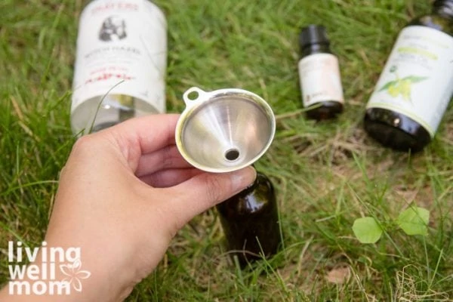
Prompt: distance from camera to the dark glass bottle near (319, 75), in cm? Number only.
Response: 60.8

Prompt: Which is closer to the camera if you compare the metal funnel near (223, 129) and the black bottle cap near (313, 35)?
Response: metal funnel

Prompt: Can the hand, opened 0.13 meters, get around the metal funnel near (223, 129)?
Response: Yes.

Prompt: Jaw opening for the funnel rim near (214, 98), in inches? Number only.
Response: 2.2

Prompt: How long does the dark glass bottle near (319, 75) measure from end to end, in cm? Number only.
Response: 6.7

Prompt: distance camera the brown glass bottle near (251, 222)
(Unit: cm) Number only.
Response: 52.7

